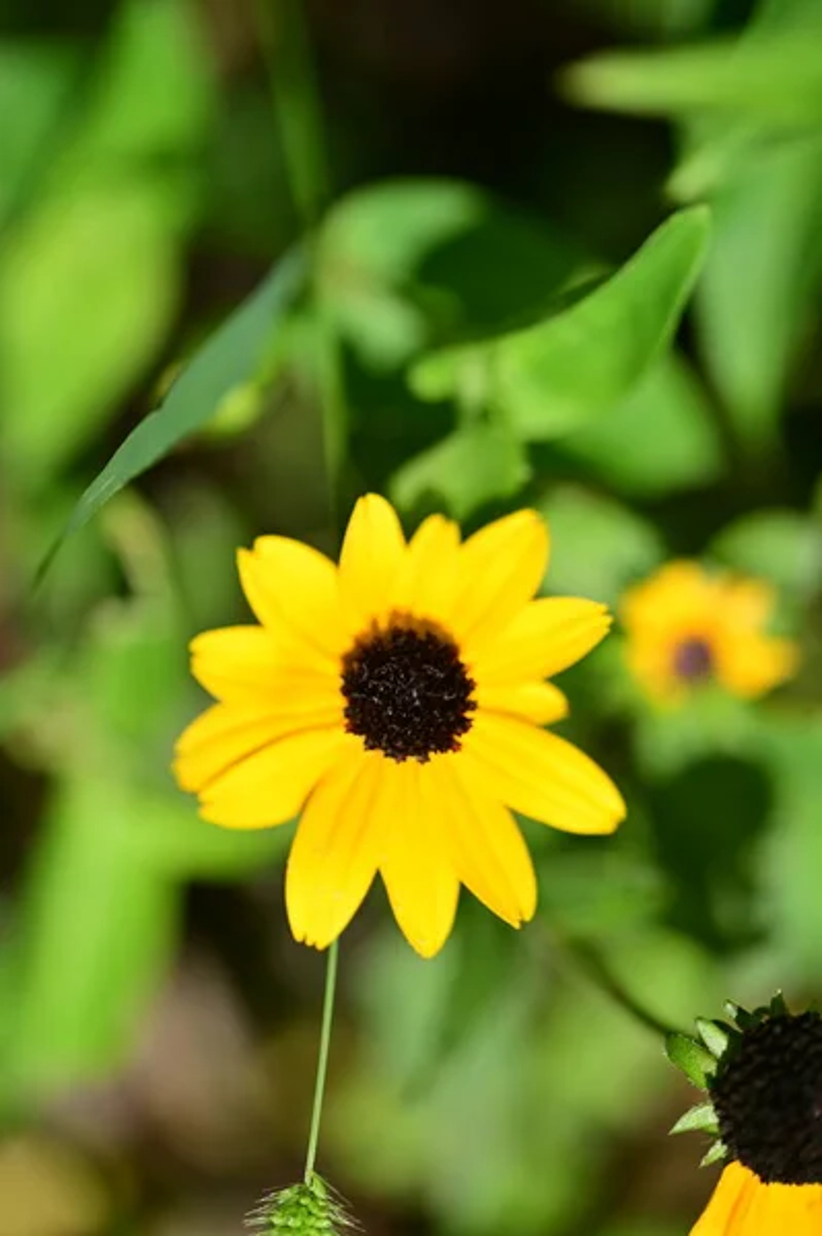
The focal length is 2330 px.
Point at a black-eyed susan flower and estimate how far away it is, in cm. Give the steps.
Position in the image: (398, 717)
Edge pixels: (406, 936), (427, 520)
Apparent span = √((427 - 406)² + (936 - 520)²) = 417 px
Actual span ≈ 4.4 cm
Distance from the camera = focal length · actual span / apparent span = 2330 · 4.4 / 417 = 24.6 cm
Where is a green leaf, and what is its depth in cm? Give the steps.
Position in the image: (192, 394)
Edge pixels: (40, 575), (299, 258)
Apparent span = √((299 - 40)² + (575 - 258)²) = 409 px
Actual span ≈ 4.5 cm
Distance from the camera = focal length · actual span / apparent span = 2330 · 4.5 / 409 = 25.6 cm
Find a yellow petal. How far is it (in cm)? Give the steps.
Position in the image: (336, 847)
Edge pixels: (307, 942), (365, 752)
Apparent span = √((365 - 307)² + (942 - 752)²) = 199 px
Actual span ≈ 2.1 cm
Distance from the camera = focal length · actual span / apparent span = 2330 · 2.1 / 199 = 24.6 cm
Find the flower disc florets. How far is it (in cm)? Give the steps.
Position in the image: (406, 691)
Edge pixels: (384, 627), (431, 754)
Apparent span = √((431 - 384)² + (754 - 627)²) = 135 px
Actual span ≈ 1.5 cm
Distance from the camera = focal length · actual span / apparent span = 2330 · 1.5 / 135 = 25.9 cm
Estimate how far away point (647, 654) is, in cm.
30.5
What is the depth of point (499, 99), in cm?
37.0
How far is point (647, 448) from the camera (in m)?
0.32
